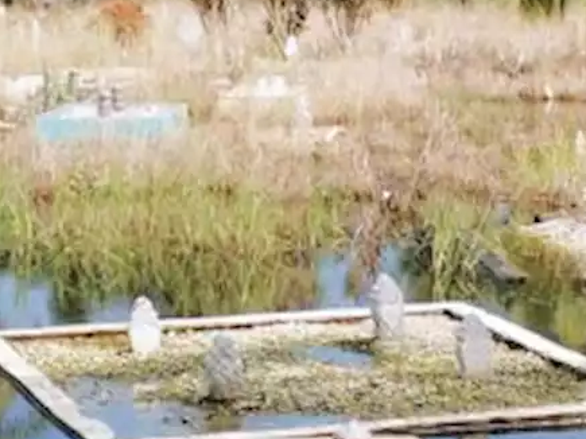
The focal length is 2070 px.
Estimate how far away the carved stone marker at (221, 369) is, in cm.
953.9
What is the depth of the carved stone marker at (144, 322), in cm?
1043.8
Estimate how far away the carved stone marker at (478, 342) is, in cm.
1005.5
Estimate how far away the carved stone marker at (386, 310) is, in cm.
1082.8
